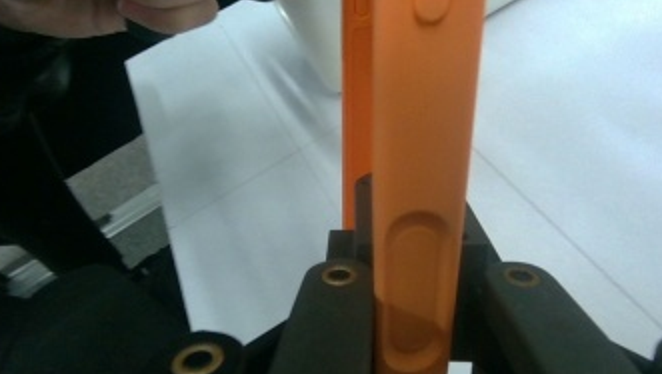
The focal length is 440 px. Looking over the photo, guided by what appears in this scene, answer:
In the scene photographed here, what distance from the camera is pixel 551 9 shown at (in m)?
0.310

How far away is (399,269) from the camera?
6.8cm

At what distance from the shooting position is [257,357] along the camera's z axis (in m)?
0.064

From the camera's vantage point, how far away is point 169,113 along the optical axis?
39.6cm

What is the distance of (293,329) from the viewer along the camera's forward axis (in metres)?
0.063

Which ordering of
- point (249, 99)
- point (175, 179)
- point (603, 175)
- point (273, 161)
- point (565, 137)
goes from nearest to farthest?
point (603, 175)
point (565, 137)
point (273, 161)
point (175, 179)
point (249, 99)

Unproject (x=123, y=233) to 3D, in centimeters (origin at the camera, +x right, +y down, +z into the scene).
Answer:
(-61.1, 13.6, 132.5)

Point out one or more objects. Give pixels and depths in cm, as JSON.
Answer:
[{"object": "case", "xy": [419, 147], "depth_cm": 6.0}]

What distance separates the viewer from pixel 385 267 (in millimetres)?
68

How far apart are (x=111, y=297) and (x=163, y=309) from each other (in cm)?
4.0

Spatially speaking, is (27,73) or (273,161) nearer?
(27,73)

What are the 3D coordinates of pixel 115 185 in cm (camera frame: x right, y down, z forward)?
(-70.4, -0.7, 147.2)

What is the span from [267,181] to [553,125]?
19.0cm

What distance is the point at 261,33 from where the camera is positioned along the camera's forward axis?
42.4 cm

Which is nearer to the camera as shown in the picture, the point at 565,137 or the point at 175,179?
the point at 565,137

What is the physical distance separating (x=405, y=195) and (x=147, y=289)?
0.305m

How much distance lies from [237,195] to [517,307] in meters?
0.263

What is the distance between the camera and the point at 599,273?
0.199 m
